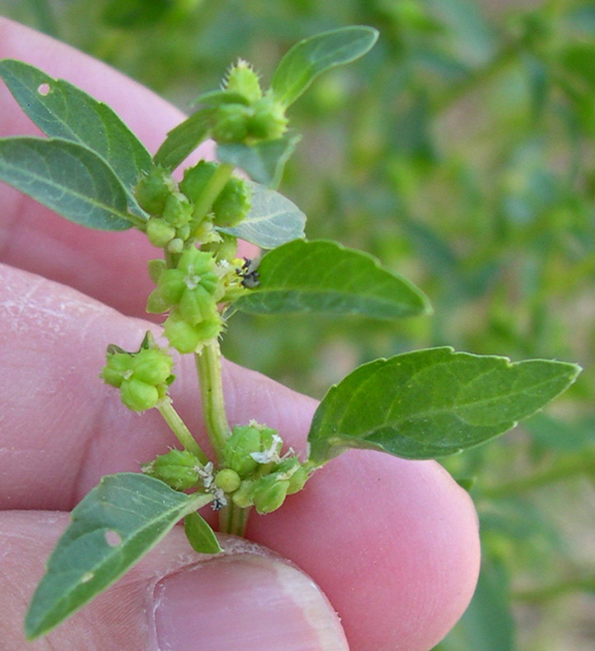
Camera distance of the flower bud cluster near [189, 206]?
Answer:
Roughly 8.8 cm from the viewpoint.
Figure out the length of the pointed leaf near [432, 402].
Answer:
Roughly 2.0 cm at its longest.
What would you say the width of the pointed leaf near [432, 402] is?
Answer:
It measures about 0.8 cm.
